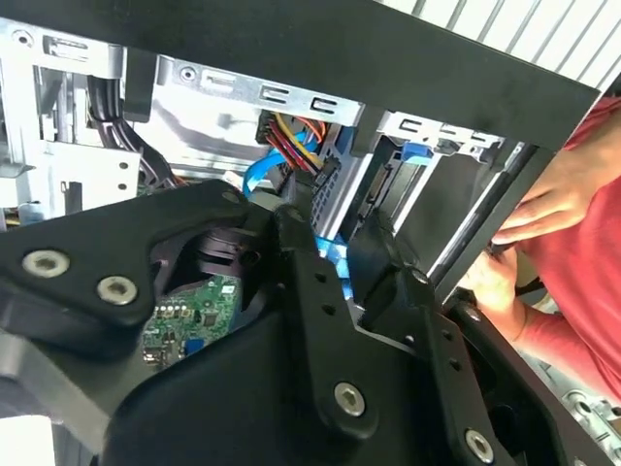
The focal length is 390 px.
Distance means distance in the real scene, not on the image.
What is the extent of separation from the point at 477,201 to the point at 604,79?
0.36 meters

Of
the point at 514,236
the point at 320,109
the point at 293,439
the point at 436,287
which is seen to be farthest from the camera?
the point at 514,236

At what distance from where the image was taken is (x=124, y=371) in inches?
2.66

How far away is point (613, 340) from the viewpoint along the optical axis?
675 mm

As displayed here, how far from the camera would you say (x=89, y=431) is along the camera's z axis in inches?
2.44

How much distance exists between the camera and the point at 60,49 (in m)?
0.12

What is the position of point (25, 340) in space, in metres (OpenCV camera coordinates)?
(-0.048, 0.019, 0.064)

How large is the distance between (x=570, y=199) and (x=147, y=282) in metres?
0.52

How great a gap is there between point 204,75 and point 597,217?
29.79 inches

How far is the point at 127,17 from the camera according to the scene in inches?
4.61

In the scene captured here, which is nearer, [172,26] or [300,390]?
[300,390]

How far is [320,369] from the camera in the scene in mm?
68

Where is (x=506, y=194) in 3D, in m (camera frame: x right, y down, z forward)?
(0.121, -0.022, 0.233)

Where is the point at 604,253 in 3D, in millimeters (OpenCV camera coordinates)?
(511, 41, 658)

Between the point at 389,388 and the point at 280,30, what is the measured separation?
11.9 centimetres

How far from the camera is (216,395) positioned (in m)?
0.06

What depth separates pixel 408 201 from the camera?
0.24 metres

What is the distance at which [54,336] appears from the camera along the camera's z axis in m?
0.06

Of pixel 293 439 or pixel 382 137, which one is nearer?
pixel 293 439

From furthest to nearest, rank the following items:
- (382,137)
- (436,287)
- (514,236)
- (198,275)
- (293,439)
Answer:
(514,236) > (436,287) > (382,137) > (198,275) > (293,439)

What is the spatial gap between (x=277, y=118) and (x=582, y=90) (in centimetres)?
16.0

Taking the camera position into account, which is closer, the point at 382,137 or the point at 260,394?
the point at 260,394
